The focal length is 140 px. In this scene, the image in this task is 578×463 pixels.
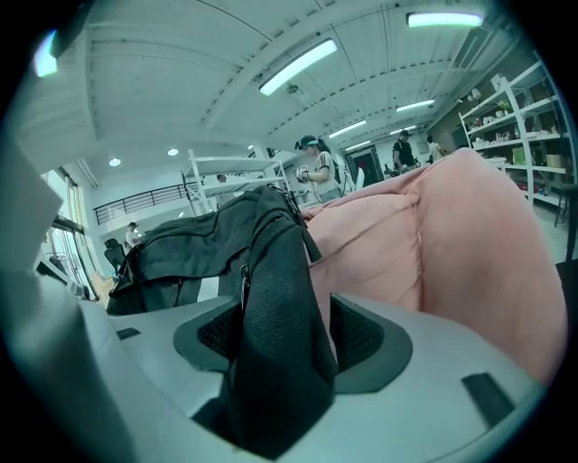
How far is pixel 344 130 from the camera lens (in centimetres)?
347.8

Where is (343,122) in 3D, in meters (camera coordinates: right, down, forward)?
(1.796, -3.581, 3.665)

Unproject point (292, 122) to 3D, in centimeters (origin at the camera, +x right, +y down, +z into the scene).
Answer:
(7.1, -290.8, 312.2)

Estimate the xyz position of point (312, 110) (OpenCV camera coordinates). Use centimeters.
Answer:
(59.2, -302.5, 277.8)

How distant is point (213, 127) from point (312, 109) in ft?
7.745

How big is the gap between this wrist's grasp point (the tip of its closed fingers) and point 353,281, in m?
0.101

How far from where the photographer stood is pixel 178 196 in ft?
20.297

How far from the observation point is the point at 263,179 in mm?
2563

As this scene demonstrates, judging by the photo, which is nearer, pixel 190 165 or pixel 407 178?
pixel 407 178

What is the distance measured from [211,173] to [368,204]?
8.954 feet

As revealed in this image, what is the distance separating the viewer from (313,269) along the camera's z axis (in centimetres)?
18.6

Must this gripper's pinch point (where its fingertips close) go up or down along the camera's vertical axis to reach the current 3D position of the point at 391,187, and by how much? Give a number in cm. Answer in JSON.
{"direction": "up", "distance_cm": 12.0}

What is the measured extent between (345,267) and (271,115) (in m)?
3.665

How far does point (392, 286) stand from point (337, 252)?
8.3 cm

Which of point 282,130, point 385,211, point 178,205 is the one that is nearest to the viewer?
point 385,211

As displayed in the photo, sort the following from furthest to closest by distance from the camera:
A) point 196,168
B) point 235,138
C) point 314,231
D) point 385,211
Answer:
point 235,138, point 196,168, point 314,231, point 385,211

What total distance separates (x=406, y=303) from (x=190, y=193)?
2.598 m

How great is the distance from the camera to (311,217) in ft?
0.863

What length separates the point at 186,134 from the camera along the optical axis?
189.9 centimetres

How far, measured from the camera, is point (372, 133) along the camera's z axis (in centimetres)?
459.3

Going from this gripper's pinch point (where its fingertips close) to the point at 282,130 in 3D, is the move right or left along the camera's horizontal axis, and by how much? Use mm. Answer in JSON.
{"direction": "left", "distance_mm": 201}

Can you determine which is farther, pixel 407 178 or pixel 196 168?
pixel 196 168

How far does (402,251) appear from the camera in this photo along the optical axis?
0.143m

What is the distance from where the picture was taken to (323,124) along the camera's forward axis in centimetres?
358.8

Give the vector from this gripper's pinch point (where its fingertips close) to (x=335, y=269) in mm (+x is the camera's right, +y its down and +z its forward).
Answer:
(68, -2, 65)

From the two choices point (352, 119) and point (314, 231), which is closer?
point (314, 231)

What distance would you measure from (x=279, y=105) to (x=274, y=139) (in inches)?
58.81
